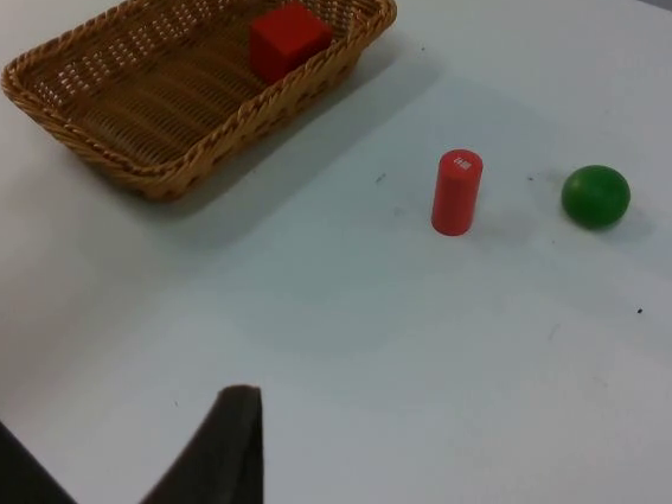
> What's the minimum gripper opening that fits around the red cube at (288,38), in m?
0.071
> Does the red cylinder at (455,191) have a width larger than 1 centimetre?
Yes.
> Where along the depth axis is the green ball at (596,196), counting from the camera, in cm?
49.3
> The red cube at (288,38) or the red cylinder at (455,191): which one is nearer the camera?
red cylinder
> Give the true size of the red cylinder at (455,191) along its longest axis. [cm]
6.4
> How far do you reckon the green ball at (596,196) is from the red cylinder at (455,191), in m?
0.097
